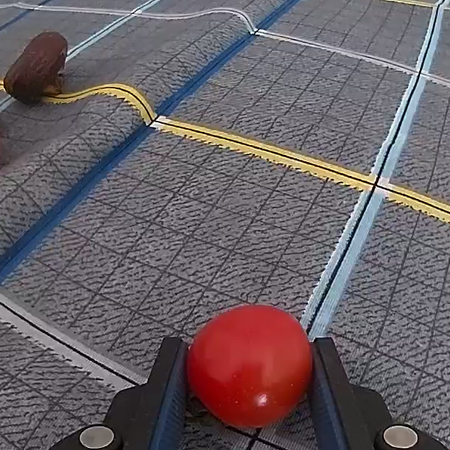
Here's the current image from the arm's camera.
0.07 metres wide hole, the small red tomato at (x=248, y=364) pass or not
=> Yep
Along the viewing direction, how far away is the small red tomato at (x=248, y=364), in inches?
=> 4.0
